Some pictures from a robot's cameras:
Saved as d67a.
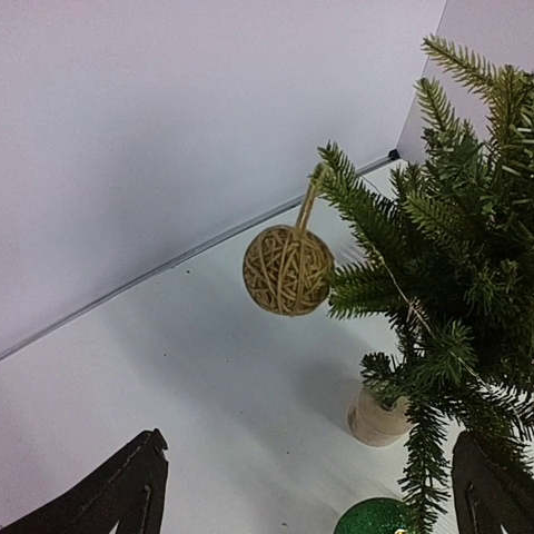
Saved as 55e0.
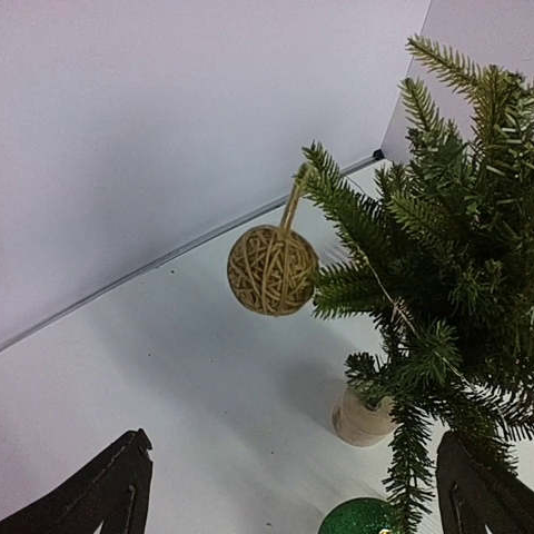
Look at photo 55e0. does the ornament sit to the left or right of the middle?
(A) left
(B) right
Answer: B
